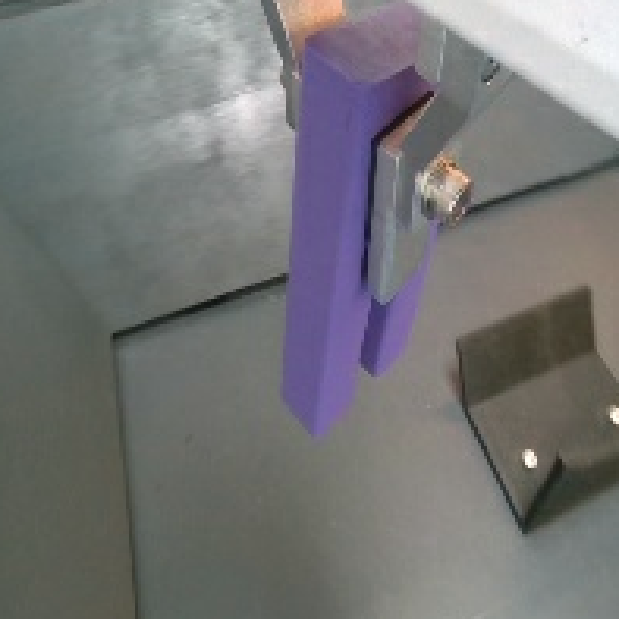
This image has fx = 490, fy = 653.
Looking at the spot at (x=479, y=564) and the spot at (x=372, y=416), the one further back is the spot at (x=372, y=416).
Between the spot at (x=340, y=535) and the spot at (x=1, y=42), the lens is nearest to the spot at (x=340, y=535).
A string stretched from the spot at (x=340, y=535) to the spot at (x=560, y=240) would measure 0.302 m.
